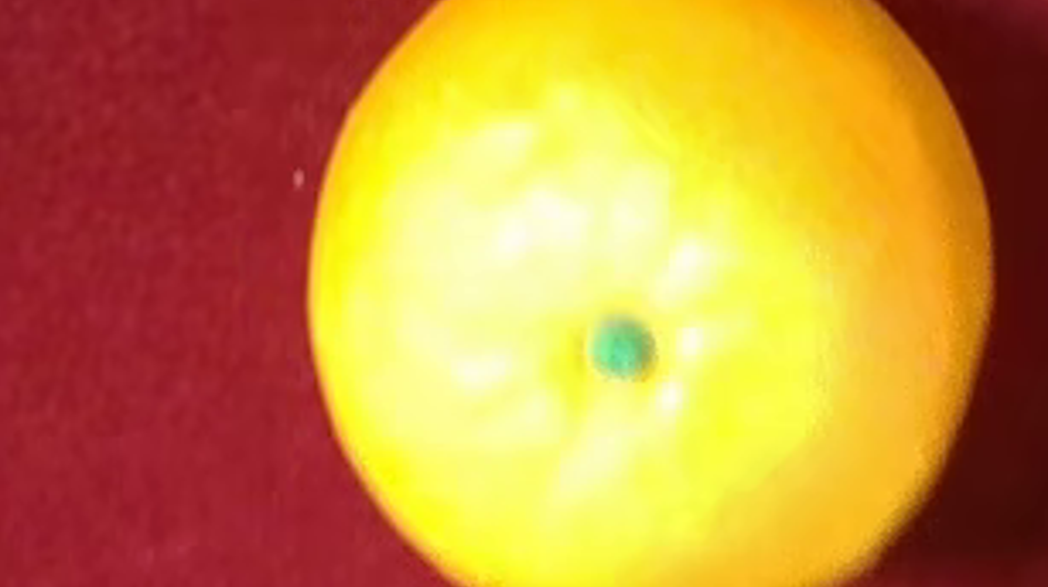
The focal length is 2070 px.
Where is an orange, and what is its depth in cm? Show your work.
Position in the image: (650, 264)
Edge pixels: (323, 195), (979, 359)
Size in pixels = sqrt((979 - 323)^2 + (359 - 195)^2) = 676 px
Physical size ≈ 7.0 cm
Distance from the camera = focal length * physical size / size in pixels = 2070 * 7.0 / 676 = 21.4 cm
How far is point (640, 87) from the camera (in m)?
0.20
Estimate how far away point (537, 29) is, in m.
0.21
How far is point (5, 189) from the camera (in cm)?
28.2
